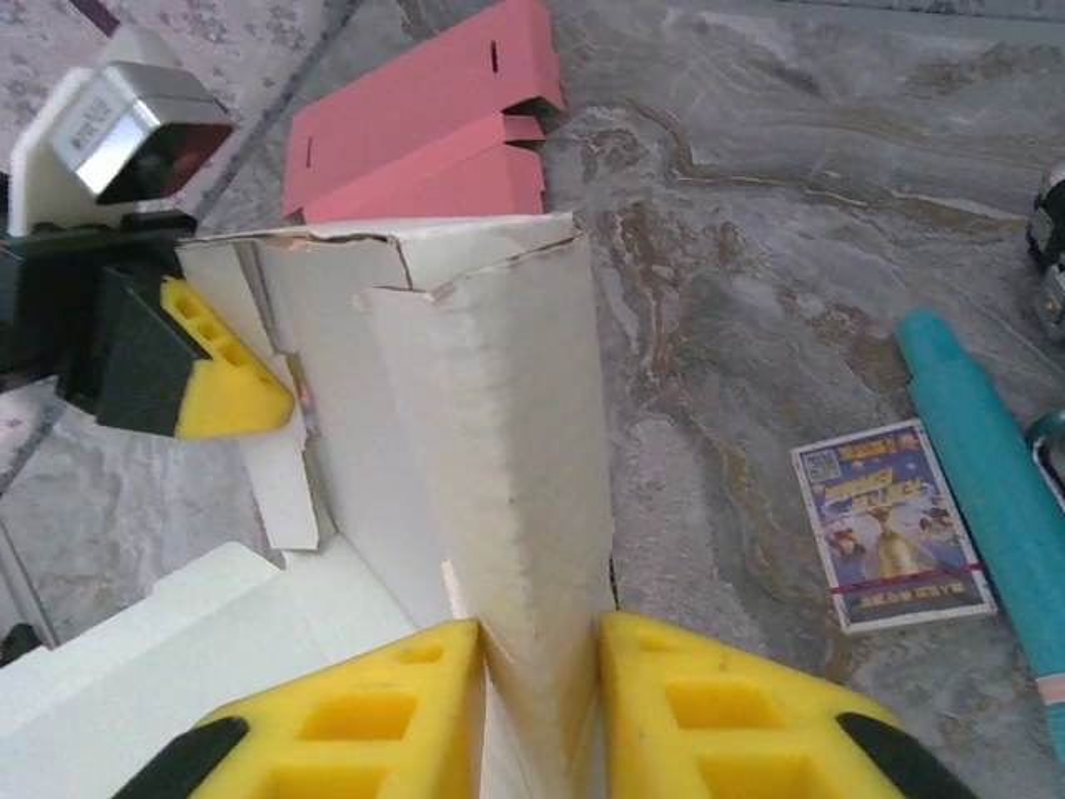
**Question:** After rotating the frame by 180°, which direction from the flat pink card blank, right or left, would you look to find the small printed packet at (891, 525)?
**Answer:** Left

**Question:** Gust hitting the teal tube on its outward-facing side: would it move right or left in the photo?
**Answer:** Left

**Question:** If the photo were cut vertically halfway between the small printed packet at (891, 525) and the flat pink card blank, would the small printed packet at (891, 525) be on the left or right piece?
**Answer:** Right

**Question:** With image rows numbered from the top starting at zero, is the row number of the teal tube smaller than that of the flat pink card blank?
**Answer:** No

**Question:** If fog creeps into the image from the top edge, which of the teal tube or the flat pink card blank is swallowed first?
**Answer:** The flat pink card blank

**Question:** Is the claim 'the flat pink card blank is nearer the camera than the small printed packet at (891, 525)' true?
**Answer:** No

